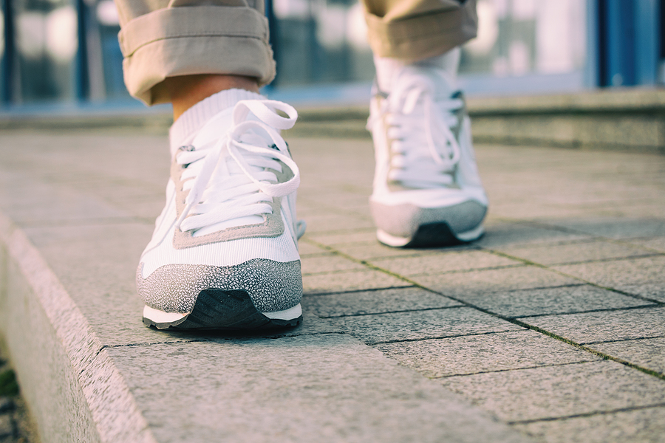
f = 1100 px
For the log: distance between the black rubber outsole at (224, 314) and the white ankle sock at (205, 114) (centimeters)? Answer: It's about 17.1 centimeters.
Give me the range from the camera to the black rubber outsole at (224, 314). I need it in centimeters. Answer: Close to 66.3 centimeters.
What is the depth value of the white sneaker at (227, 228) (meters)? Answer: Approximately 0.702 meters.
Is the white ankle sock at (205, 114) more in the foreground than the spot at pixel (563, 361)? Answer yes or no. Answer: no
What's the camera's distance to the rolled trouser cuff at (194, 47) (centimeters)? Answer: Roughly 76.2 centimeters from the viewpoint.
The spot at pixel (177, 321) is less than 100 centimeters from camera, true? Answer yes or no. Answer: yes
